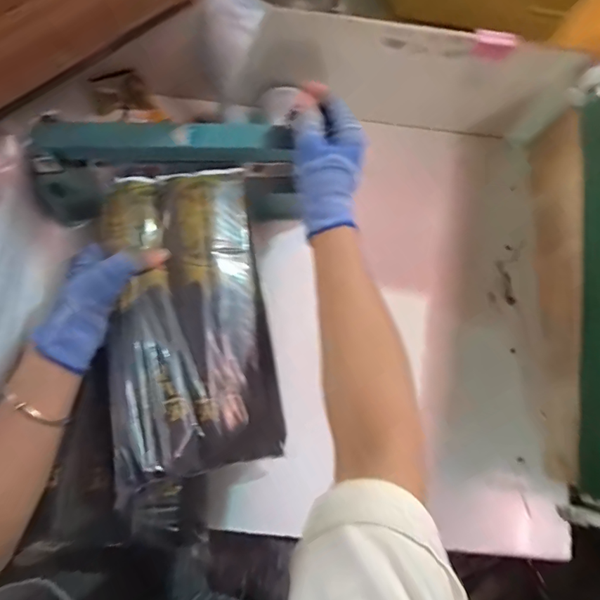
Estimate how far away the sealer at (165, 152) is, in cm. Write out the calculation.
Edges: (30, 169), (290, 169)
Physical span ≈ 26.8 cm
Apparent span = 290 - 30 = 260 px
Focal length ≈ 450 px
Distance = focal length · physical span / apparent span = 450 · 26.8 / 260 = 46.4 cm
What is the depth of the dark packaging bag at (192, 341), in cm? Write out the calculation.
Edges: (177, 174), (201, 474)
Physical span ≈ 27.8 cm
Apparent span = √((201 - 177)² + (474 - 174)²) = 301 px
Distance = focal length · physical span / apparent span = 450 · 27.8 / 301 = 41.6 cm
